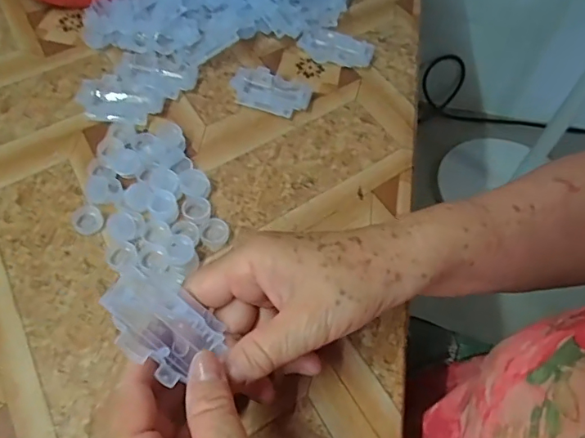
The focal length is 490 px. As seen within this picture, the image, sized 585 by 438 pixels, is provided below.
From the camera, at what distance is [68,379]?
287 mm

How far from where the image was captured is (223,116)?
1.413 ft

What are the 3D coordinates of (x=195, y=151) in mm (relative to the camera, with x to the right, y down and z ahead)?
(-80, -56, 403)

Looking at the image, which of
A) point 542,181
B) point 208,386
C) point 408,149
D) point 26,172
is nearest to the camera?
point 208,386

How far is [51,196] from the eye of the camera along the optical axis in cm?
36.2

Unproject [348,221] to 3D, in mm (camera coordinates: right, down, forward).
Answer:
(42, 2, 371)

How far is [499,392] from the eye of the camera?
27.8 cm

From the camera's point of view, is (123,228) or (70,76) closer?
(123,228)

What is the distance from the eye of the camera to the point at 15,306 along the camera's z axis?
31.1cm

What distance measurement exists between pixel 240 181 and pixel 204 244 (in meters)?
0.065

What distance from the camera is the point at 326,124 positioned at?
43.1 centimetres

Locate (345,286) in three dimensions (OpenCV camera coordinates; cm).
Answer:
(2.6, 3.3, 24.2)

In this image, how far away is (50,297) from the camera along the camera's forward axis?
1.035 feet

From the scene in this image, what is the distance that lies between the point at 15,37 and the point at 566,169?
0.492 meters

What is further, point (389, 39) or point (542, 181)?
point (389, 39)

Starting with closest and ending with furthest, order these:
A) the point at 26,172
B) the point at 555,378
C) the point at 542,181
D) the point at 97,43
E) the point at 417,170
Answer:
1. the point at 555,378
2. the point at 542,181
3. the point at 26,172
4. the point at 97,43
5. the point at 417,170

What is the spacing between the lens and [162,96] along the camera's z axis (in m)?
0.426

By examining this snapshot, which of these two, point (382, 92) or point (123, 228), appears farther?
point (382, 92)

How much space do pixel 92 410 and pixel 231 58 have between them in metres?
0.342

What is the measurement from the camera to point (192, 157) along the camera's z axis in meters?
0.399

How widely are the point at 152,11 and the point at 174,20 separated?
28mm

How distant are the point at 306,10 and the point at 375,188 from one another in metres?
0.253

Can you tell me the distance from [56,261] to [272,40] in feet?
0.993
